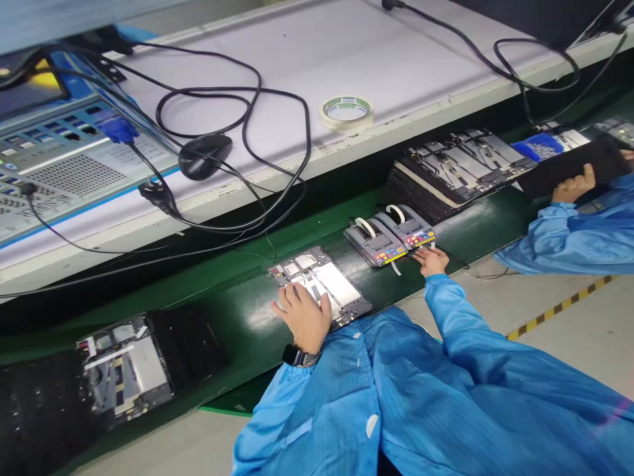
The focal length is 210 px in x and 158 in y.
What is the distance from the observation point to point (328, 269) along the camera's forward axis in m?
0.513

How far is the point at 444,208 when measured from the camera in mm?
540

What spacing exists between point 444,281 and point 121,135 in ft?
2.128

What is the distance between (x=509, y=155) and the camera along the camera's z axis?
52.2cm

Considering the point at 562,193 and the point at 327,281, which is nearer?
the point at 327,281

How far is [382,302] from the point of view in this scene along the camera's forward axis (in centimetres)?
64.5

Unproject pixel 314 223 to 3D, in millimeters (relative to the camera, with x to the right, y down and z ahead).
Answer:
(-7, -70, 806)

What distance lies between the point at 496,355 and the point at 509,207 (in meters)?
0.744

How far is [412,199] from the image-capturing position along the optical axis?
0.606 meters

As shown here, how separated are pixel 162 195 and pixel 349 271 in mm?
558

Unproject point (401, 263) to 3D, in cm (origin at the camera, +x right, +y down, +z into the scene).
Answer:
(29.8, 11.7, 69.0)

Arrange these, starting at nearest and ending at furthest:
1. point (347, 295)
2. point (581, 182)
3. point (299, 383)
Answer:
point (299, 383)
point (347, 295)
point (581, 182)

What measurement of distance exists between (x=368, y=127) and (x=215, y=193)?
29.9 centimetres

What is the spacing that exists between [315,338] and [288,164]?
42.2 cm

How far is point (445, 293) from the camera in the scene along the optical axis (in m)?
0.440

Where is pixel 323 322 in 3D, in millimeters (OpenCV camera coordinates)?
(15, 229, 423)

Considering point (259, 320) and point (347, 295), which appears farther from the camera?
point (259, 320)

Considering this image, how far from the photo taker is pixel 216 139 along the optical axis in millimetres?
363

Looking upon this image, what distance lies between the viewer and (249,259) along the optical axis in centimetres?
77.5

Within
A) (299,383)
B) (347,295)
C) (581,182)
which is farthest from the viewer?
(581,182)

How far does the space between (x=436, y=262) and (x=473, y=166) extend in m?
0.345

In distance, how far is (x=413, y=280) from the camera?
0.674 meters

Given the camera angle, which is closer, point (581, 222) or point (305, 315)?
point (305, 315)
